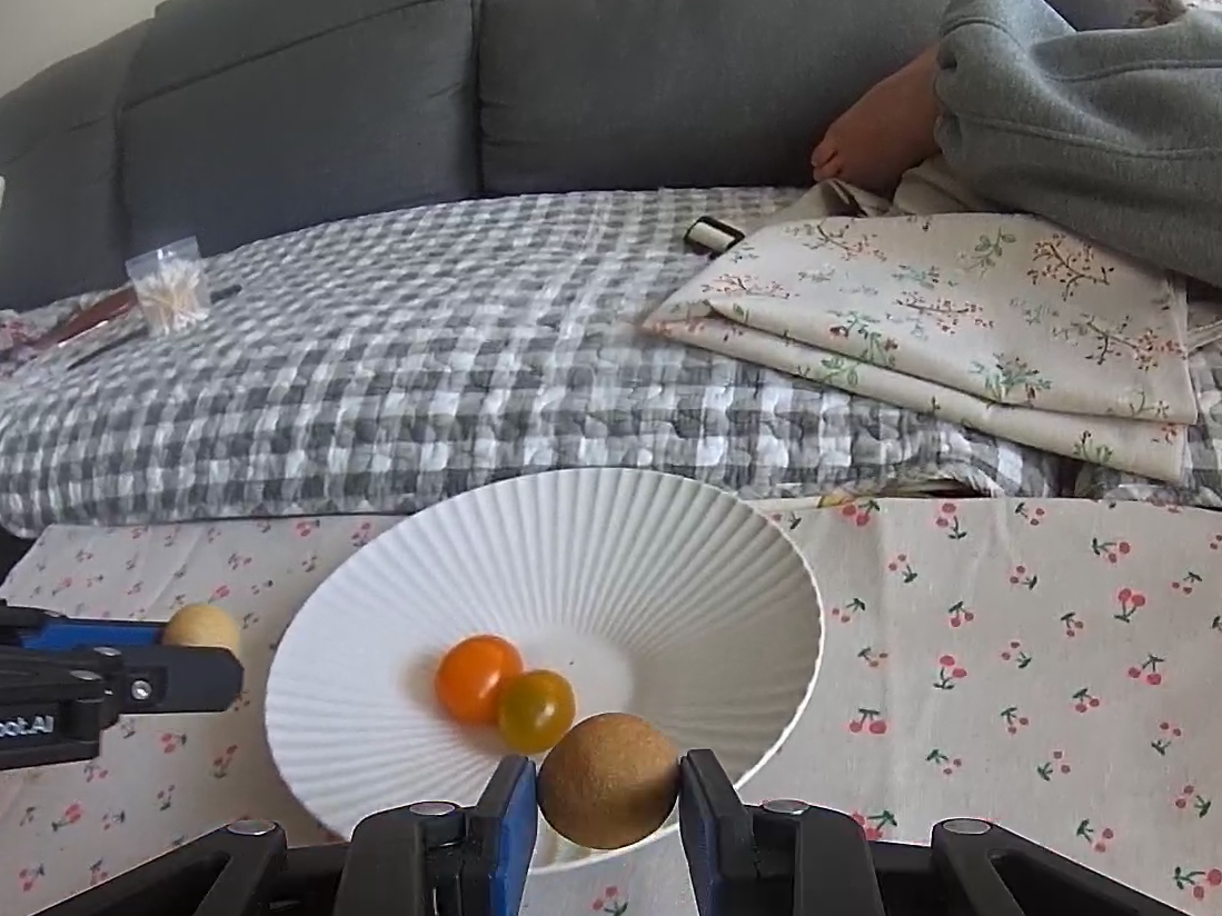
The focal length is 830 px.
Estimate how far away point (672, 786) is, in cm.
13.3
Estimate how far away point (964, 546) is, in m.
0.347
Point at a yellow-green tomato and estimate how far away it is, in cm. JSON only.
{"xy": [535, 712], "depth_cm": 30.1}
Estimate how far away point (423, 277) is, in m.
0.647
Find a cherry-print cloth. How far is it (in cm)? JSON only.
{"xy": [1054, 695], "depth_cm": 28.5}
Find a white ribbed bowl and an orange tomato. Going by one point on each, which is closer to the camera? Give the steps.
White ribbed bowl: at (665, 561), depth ≈ 35.6 cm
Orange tomato: at (476, 678), depth ≈ 31.6 cm
Depths: 31.6 < 35.6
Answer: orange tomato
